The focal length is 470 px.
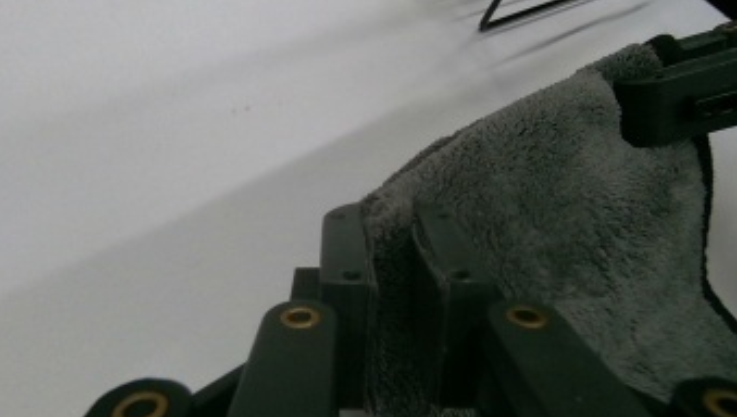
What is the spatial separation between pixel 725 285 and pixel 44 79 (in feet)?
1.042

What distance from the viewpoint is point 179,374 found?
0.451 ft

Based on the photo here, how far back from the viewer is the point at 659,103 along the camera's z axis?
5.86 inches

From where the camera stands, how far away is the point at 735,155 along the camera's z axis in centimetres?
30.6

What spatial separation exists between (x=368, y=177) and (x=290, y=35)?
89mm

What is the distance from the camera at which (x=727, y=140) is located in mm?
312

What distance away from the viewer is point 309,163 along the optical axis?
7.71 inches

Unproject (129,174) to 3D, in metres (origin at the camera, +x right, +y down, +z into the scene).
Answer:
(-0.087, -0.012, 0.166)

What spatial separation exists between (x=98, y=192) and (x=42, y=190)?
1.8 centimetres

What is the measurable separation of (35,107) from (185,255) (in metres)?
0.083

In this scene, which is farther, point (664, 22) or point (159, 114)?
point (664, 22)

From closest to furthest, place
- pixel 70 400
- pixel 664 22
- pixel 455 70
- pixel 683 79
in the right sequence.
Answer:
pixel 70 400, pixel 683 79, pixel 455 70, pixel 664 22

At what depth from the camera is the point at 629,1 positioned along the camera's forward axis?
14.84 inches

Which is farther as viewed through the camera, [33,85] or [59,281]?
[33,85]

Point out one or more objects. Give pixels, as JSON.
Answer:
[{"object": "fluffy towel", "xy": [575, 205]}]

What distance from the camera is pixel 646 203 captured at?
0.156 m

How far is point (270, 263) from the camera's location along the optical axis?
0.167m

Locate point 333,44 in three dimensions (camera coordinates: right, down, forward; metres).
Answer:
(-0.018, -0.084, 0.241)
